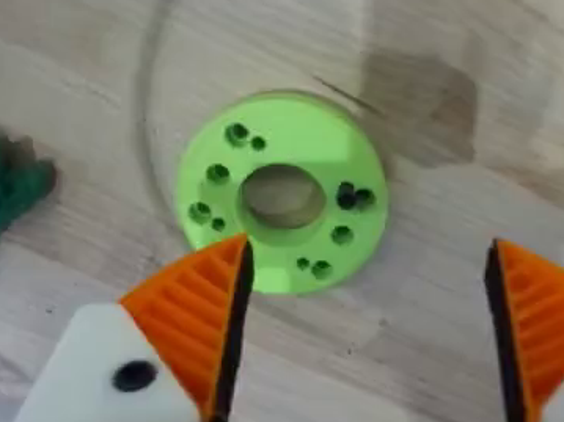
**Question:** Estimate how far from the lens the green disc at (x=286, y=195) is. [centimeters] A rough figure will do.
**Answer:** Estimated at 26 cm.

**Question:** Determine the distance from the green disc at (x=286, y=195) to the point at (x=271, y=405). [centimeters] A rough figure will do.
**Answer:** It's about 12 cm.

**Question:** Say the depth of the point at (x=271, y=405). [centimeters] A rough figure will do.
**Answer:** About 31 cm from the camera.

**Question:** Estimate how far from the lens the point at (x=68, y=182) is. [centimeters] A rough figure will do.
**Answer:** I'd estimate 27 cm.

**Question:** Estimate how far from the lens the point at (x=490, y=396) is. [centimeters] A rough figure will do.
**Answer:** Estimated at 30 cm.

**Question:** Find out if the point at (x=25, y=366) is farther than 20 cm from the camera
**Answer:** Yep.

